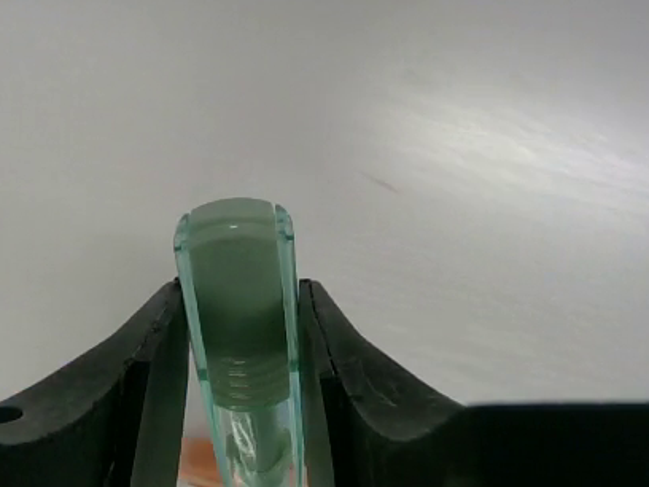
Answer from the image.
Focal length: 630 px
Query: What's the range from the camera to pixel (199, 102)? Reply in plain English.
Result: Estimated at 0.29 m.
Query: What's the distance to pixel (282, 280) from the camera position? Reply in plain English.
Result: Close to 0.14 m.
Query: How far from the camera would you say pixel (339, 126) is? Reply in plain English.
Result: 0.29 m.
